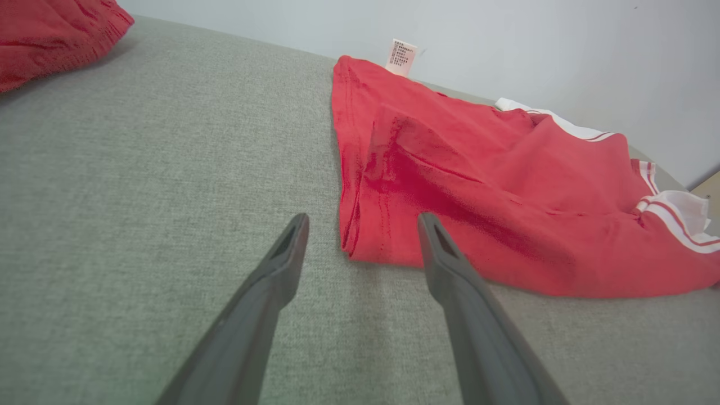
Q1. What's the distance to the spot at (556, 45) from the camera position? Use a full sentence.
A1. From the viewpoint of this photo, the spot at (556, 45) is 522 millimetres away.

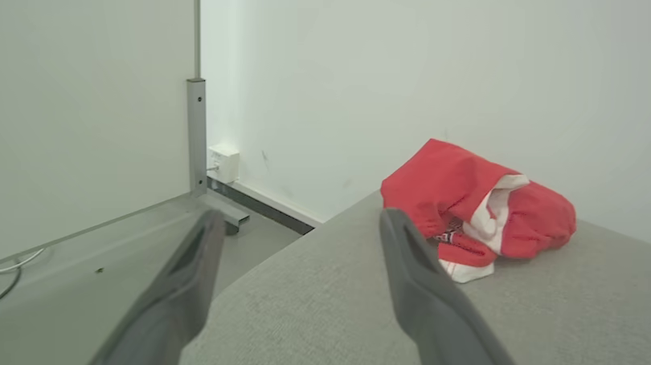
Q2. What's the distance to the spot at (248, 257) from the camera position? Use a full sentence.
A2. From the viewpoint of this photo, the spot at (248, 257) is 927 millimetres away.

